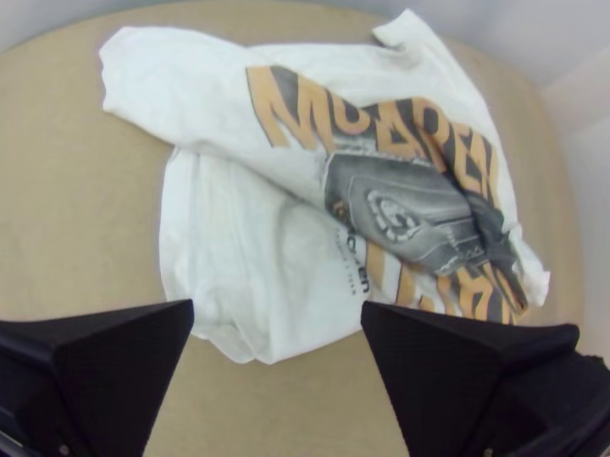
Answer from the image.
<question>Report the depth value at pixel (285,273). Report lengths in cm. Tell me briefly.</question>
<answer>Depth: 26.2 centimeters.</answer>
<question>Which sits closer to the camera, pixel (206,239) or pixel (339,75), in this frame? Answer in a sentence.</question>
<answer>Pretty sure it's pixel (206,239).</answer>
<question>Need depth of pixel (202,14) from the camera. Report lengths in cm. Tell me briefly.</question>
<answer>Somewhere near 29.8 centimeters.</answer>
